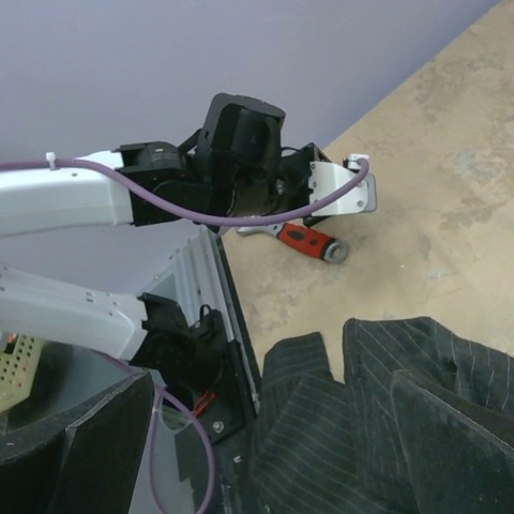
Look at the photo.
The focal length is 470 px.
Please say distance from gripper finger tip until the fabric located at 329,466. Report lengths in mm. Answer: 357
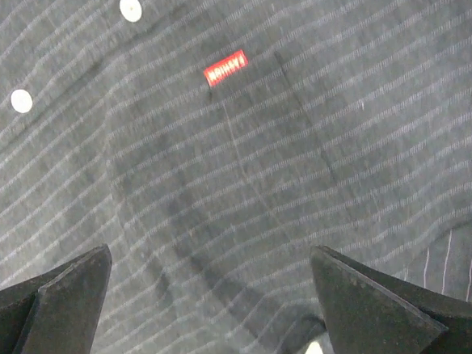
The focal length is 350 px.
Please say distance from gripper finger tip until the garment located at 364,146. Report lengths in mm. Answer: 101
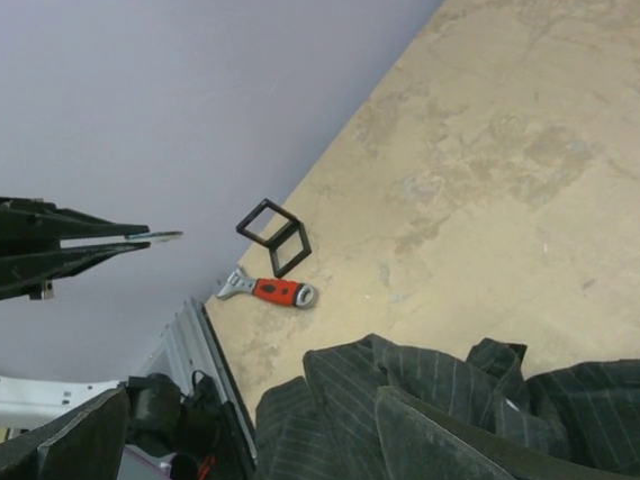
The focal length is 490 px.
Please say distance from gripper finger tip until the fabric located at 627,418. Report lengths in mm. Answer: 310
